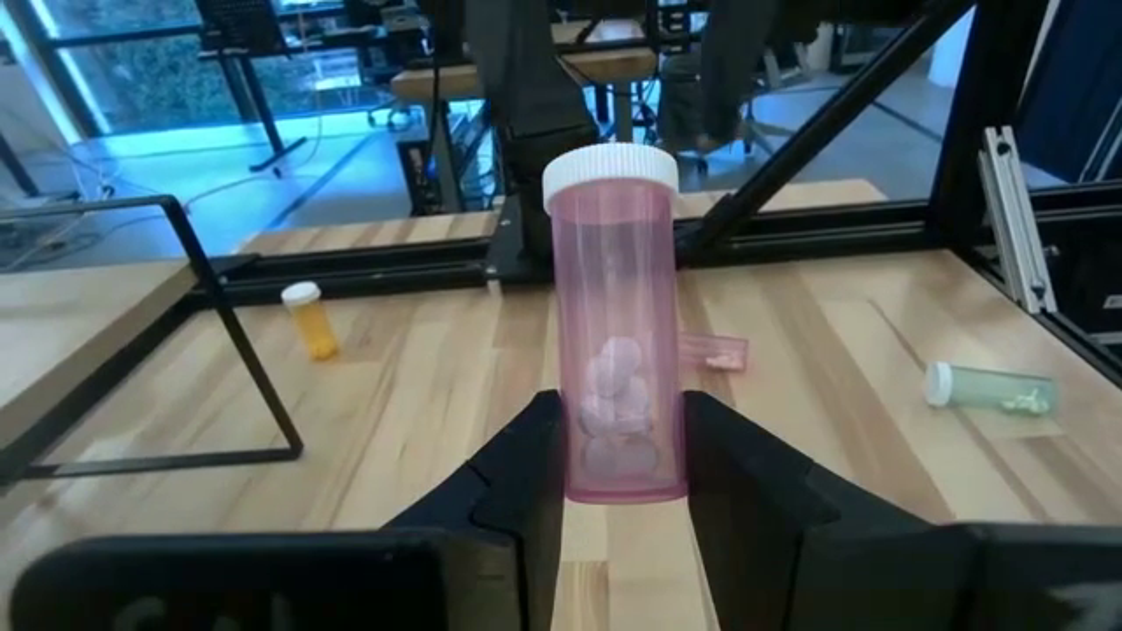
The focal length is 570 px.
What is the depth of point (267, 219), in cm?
300.2
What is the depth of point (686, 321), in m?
0.458
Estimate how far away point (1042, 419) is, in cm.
33.4
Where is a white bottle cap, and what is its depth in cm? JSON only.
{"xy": [940, 375], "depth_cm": 34.3}
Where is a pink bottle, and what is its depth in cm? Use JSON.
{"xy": [609, 183], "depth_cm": 10.0}
